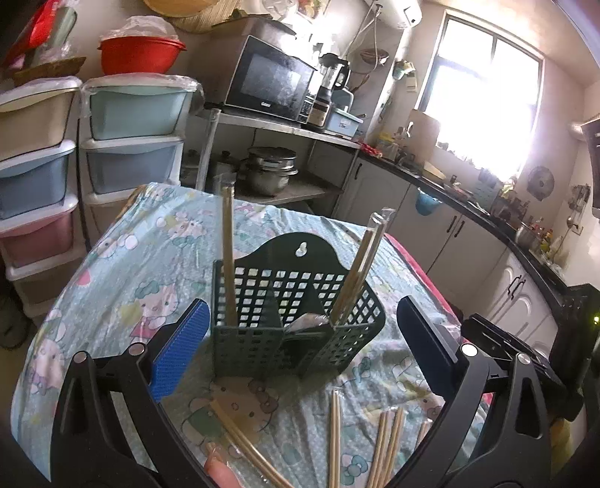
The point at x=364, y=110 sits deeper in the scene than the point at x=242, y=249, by 117.9 cm.
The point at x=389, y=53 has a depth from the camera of 131.4 cm.
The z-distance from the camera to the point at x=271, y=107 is 75.8 cm.
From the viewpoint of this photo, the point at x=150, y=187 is 48.2 cm away.
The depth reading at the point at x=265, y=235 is 50.2 cm.
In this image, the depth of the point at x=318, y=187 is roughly 146.7 cm.
